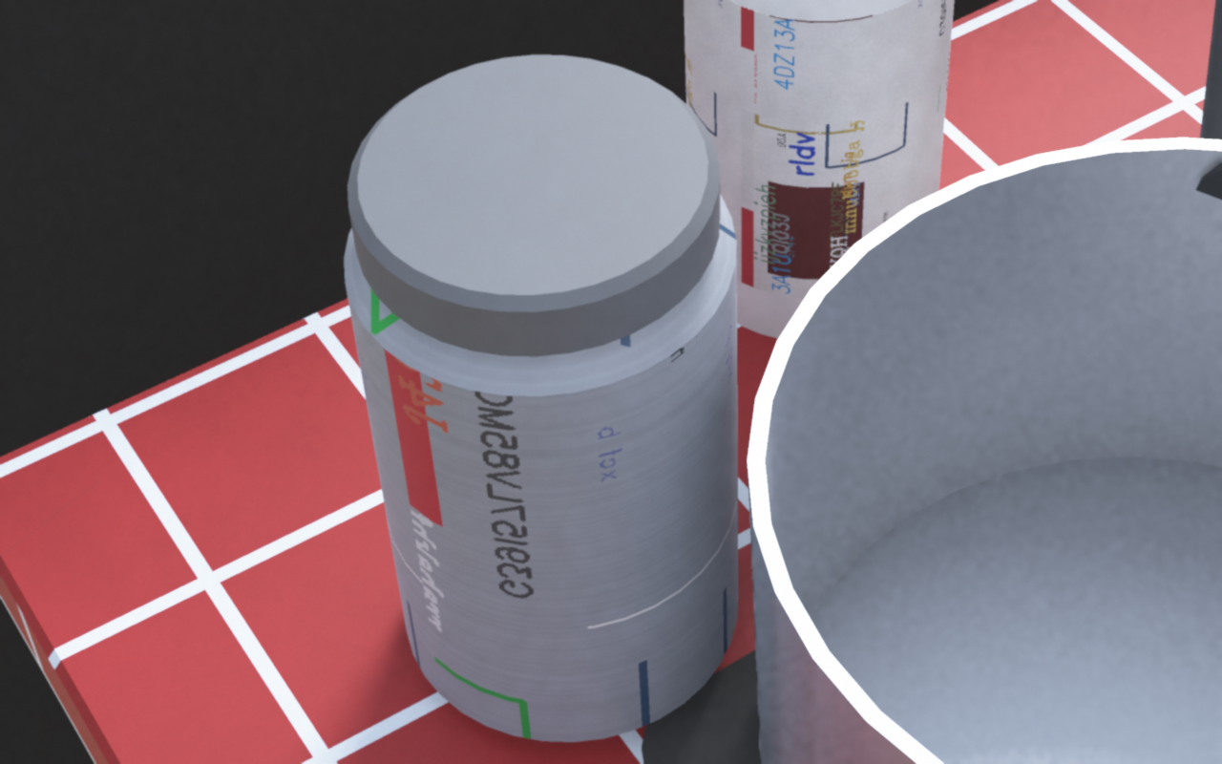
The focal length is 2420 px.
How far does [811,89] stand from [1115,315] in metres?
0.081

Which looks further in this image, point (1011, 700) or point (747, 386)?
point (747, 386)

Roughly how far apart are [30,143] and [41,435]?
11.6 cm

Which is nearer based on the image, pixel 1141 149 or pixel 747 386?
pixel 1141 149

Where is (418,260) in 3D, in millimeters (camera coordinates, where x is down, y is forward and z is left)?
(-21, 411, 33)

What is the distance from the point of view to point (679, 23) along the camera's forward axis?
2.676 feet

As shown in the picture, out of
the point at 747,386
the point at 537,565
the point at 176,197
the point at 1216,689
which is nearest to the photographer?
the point at 537,565

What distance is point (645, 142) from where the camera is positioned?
429 millimetres

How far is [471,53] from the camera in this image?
772 millimetres

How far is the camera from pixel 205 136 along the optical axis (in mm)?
733

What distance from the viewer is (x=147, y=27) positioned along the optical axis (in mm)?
695

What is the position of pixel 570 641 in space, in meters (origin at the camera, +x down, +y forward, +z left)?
(0.050, 0.469, 0.008)

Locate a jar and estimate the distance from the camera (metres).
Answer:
(552, 390), 0.416 metres

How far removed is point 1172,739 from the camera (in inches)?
19.36

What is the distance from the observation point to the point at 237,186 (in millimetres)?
753

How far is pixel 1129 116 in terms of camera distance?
2.052 feet

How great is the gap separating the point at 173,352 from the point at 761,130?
31.1cm

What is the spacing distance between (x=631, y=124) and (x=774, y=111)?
99mm
